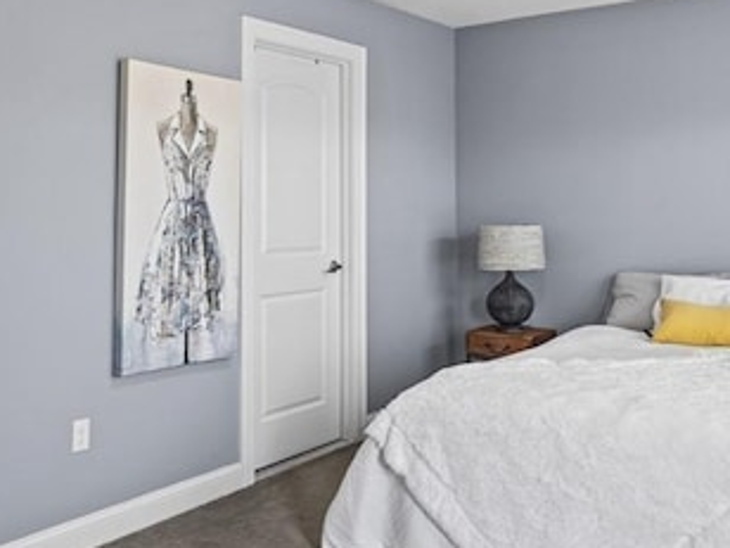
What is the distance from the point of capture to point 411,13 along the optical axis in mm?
4772

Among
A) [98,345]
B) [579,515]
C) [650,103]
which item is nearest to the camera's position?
[579,515]

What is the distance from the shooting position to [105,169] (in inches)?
126

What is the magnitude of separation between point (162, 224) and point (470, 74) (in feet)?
8.23

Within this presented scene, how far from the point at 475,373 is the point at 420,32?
2.54 meters

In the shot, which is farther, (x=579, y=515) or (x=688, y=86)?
(x=688, y=86)

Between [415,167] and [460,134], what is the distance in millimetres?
501

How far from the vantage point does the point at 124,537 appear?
3332 mm

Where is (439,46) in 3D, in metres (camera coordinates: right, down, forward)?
(0.45, -1.37, 5.08)

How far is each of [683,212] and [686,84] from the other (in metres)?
0.68

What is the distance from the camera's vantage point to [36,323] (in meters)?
3.04

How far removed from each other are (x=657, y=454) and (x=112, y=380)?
77.8 inches

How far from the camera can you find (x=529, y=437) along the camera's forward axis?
8.78 ft

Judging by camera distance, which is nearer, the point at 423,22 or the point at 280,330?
the point at 280,330

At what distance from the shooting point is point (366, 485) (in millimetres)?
3025

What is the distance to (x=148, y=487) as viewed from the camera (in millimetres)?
3478

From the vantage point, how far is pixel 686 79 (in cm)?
443

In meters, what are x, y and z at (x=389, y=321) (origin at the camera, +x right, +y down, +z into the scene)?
(0.14, 0.26, 4.79)

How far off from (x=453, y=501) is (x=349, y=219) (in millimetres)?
1984

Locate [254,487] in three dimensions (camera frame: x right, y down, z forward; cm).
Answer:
(-48, 94, 391)

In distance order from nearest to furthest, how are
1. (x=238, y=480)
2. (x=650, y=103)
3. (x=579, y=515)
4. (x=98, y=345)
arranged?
(x=579, y=515) → (x=98, y=345) → (x=238, y=480) → (x=650, y=103)

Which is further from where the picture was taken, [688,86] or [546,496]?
[688,86]

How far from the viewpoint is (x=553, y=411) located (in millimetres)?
2684
